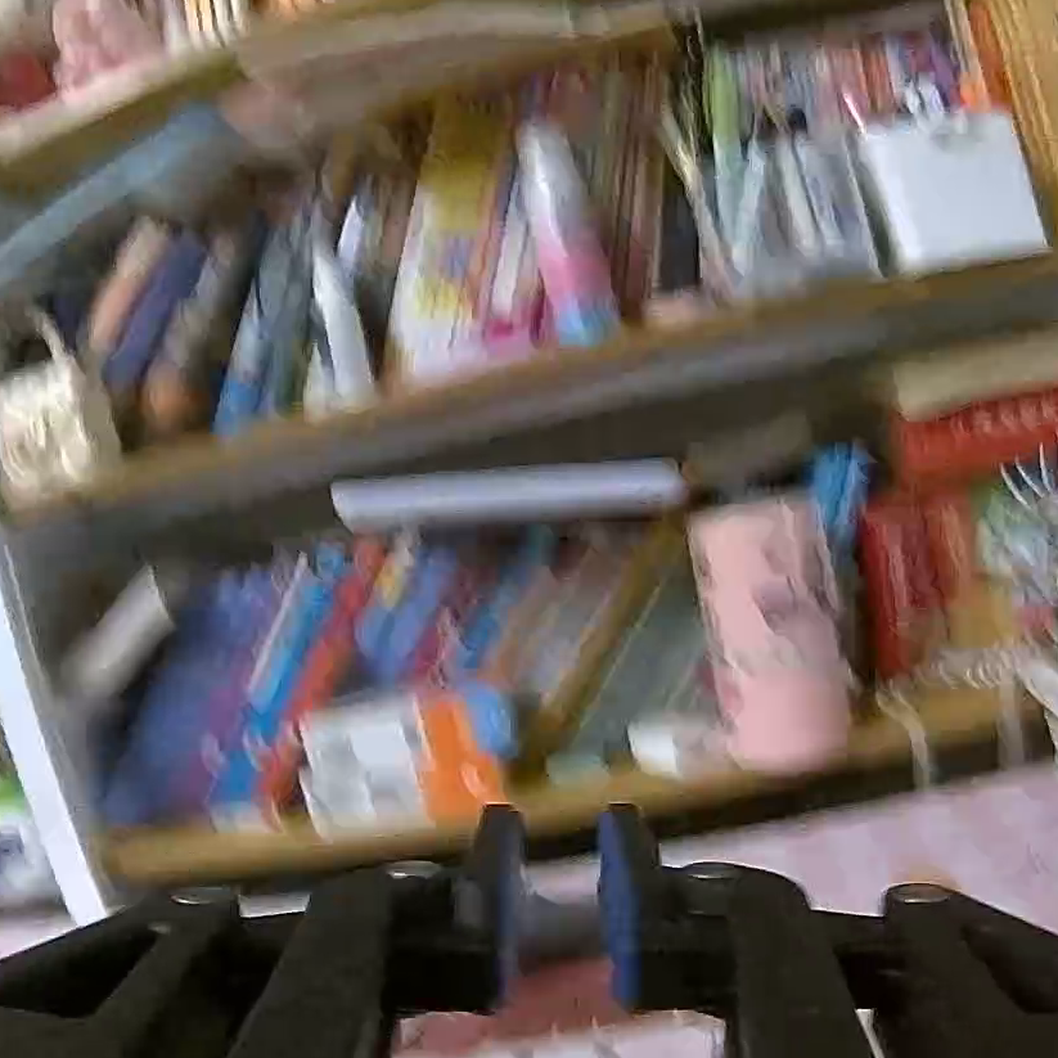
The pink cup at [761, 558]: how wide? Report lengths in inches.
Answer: 3.2
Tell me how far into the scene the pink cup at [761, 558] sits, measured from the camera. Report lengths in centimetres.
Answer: 57.1
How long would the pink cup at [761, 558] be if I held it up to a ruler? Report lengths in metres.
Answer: 0.169
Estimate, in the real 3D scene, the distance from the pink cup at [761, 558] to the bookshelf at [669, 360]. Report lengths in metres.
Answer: 0.142
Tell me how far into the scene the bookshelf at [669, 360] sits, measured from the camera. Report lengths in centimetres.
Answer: 60.3
